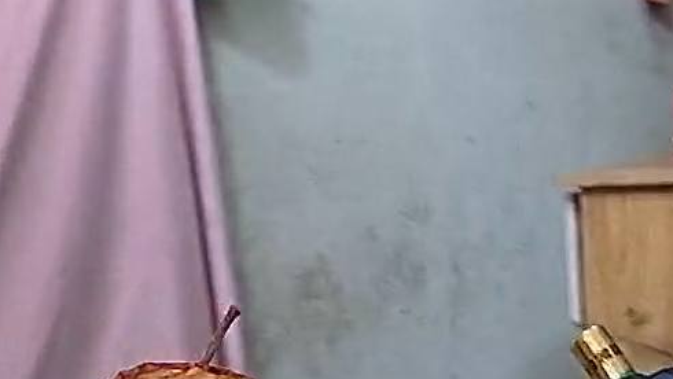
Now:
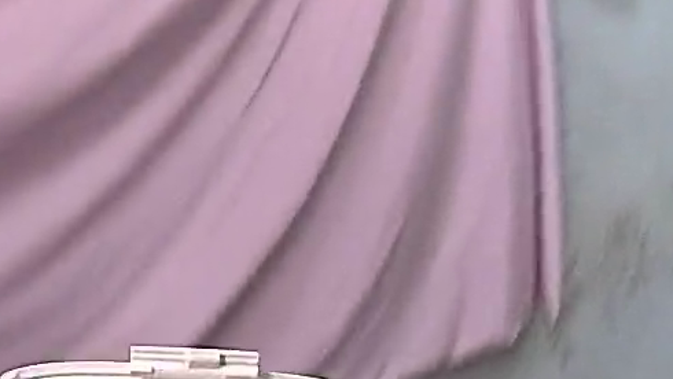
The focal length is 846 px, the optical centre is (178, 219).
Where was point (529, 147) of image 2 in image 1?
[192, 215]
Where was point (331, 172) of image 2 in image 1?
out of view
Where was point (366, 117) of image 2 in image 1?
[13, 205]
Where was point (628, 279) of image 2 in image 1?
[326, 330]
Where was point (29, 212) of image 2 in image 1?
out of view
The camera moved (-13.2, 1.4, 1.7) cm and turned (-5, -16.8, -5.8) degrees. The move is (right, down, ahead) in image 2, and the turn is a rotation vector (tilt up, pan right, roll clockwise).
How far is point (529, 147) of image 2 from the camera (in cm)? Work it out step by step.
Match in image 1: (192, 215)
Lens distortion: too large to triangulate
Depth by eye ≈ 117.5 cm
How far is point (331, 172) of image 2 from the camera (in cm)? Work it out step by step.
Match in image 1: out of view, so can't triangulate
Depth by eye ≈ 108.4 cm
